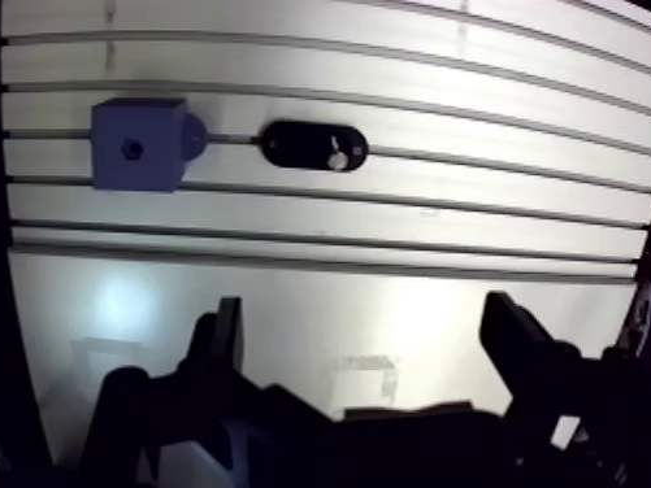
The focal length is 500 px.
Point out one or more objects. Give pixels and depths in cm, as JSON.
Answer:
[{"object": "slotted aluminium table", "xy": [445, 208], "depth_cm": 53.2}, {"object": "black oval holder", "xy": [311, 144], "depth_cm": 47.3}, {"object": "blue block", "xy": [137, 142], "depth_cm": 40.1}, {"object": "pale metal bolt", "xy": [337, 157], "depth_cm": 43.8}]

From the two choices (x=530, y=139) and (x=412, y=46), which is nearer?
(x=412, y=46)

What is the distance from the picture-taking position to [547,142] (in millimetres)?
514

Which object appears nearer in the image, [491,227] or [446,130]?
[446,130]

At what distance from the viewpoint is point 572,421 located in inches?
26.65

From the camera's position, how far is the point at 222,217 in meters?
0.50

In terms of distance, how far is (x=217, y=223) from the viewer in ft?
1.66

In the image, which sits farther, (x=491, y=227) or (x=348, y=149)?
(x=491, y=227)

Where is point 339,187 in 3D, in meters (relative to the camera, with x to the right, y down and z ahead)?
(0.015, -0.057, 0.506)

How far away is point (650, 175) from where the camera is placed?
0.55 meters

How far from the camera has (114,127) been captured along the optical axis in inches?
15.22

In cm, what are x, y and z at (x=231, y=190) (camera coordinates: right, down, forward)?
(-9.4, -5.5, 49.7)

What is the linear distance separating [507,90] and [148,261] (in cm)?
42.0

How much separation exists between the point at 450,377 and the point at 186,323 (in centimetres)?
33.4

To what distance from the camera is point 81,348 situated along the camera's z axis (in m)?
0.53

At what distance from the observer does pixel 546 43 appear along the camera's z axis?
47.0 cm

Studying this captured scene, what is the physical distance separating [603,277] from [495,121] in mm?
272

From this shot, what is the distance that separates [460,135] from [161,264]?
0.34m
